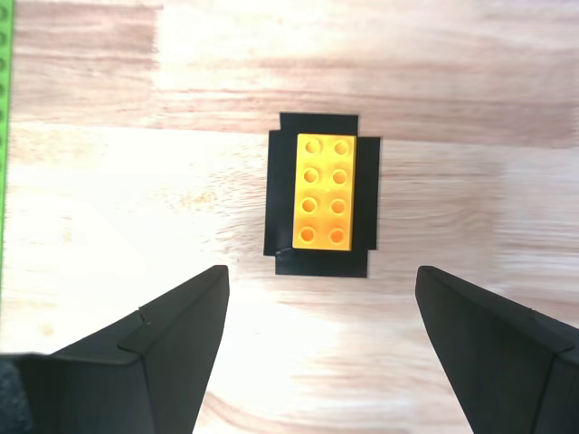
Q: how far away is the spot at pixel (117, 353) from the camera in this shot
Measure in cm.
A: About 5.6 centimeters.
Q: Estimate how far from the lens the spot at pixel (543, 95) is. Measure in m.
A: Roughly 0.226 meters.
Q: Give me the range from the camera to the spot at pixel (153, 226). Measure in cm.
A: 23.0 centimeters.
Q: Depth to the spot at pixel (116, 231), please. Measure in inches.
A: That's 9.1 inches.
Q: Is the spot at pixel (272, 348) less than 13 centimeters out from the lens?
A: No
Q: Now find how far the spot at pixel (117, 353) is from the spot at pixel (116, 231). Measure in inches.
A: approx 7.7 inches
